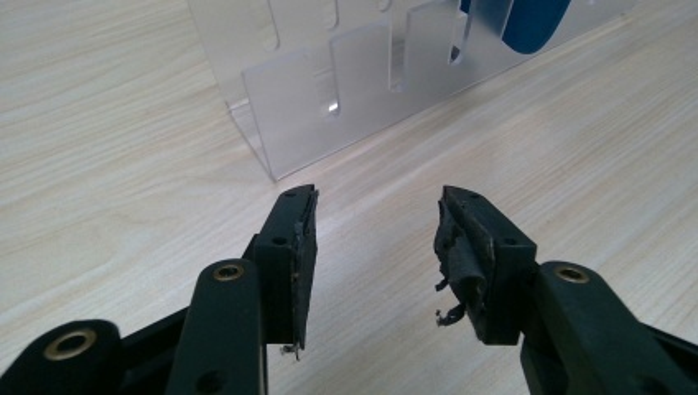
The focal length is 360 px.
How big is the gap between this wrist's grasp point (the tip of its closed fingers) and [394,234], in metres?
0.06

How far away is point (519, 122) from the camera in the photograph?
211 millimetres

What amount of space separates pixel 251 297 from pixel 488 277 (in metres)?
0.05

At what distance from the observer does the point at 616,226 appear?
0.565ft

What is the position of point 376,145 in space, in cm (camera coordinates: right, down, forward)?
(1.5, -2.9, 20.2)

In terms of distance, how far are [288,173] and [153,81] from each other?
0.409 feet

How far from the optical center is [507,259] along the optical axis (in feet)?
0.24

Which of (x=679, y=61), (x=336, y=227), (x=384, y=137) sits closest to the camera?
(x=336, y=227)

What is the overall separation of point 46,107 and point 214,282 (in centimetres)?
23.5

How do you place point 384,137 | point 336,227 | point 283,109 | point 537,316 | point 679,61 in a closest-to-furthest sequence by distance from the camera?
point 537,316
point 283,109
point 336,227
point 384,137
point 679,61

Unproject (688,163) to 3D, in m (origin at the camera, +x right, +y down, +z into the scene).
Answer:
(0.183, -0.018, 0.191)

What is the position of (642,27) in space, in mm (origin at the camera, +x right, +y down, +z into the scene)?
(216, -126, 261)

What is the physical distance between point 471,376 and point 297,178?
0.12 m

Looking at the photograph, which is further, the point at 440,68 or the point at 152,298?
the point at 440,68

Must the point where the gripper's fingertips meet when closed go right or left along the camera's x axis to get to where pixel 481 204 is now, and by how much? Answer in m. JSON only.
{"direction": "right", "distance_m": 0.025}

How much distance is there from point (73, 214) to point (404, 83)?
18.0cm

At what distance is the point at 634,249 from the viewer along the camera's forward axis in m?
0.17

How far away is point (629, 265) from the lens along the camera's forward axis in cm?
16.1

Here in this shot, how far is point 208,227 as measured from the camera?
0.17 meters

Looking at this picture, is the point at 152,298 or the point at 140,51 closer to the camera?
the point at 152,298

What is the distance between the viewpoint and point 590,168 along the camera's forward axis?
0.627ft

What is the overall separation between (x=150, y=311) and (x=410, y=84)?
0.536ft

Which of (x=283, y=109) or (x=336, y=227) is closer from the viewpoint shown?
(x=283, y=109)

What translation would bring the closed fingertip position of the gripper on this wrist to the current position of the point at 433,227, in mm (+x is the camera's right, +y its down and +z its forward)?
(31, 7, 59)

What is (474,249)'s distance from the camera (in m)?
0.08

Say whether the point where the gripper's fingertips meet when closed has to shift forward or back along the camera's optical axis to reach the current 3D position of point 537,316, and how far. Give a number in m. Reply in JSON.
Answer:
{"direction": "back", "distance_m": 0.043}

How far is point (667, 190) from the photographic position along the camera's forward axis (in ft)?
0.60
